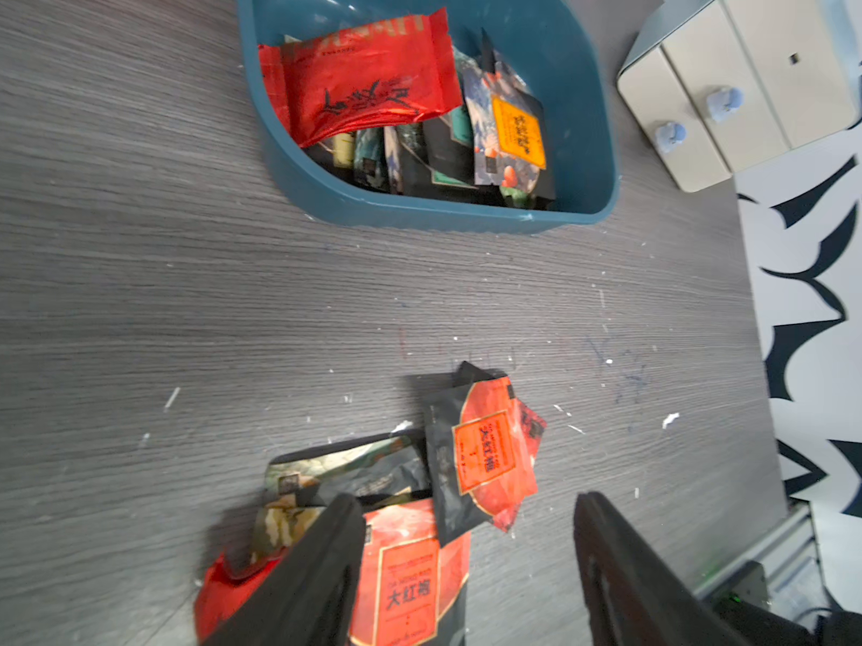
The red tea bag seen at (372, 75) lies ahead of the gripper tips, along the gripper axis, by 16 cm.
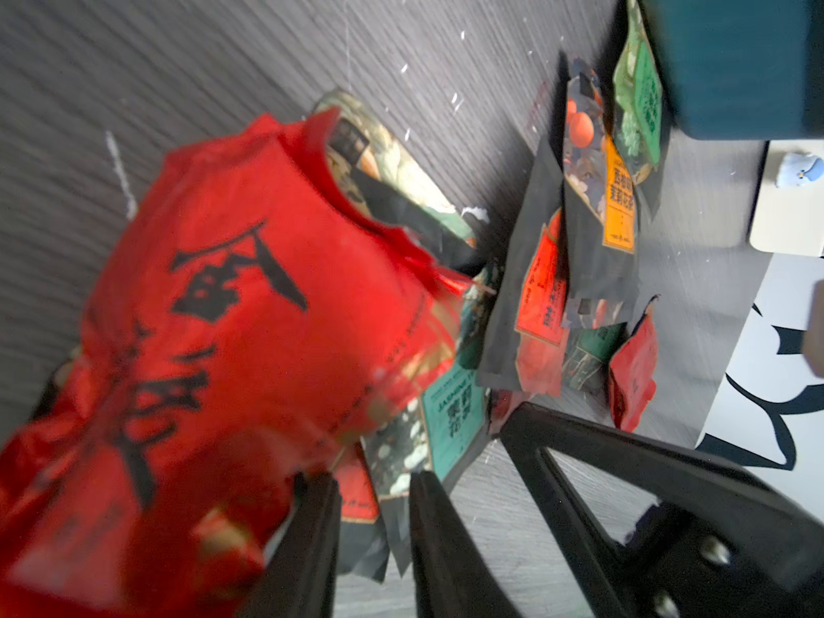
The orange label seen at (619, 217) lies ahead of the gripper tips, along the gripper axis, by 8 cm.
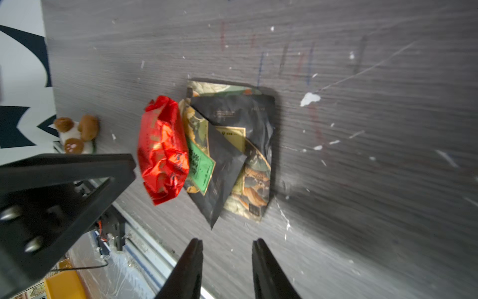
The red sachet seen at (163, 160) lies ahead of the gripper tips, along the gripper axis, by 6 cm.
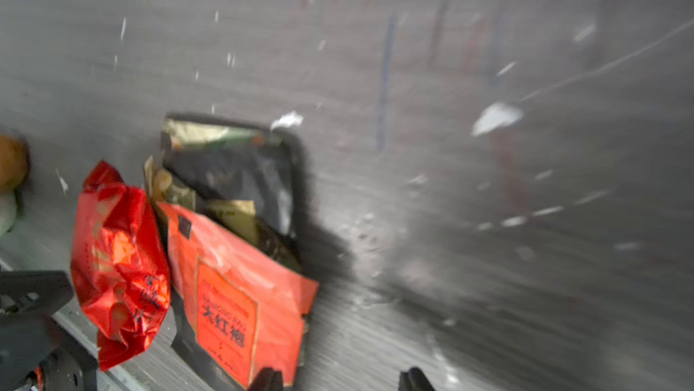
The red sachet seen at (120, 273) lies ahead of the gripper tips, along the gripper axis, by 6 cm.
